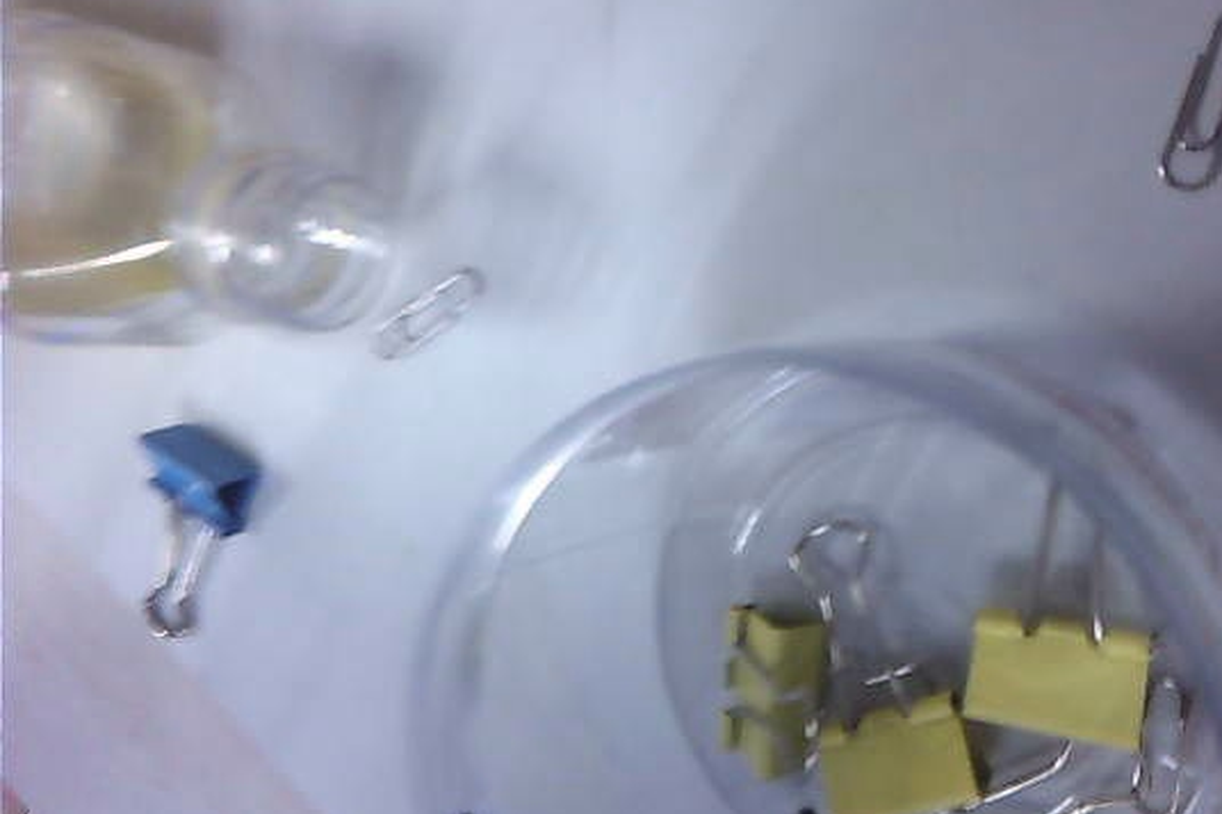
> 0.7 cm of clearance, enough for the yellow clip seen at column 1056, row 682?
no
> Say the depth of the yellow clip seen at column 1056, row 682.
It's about 15.8 cm away.
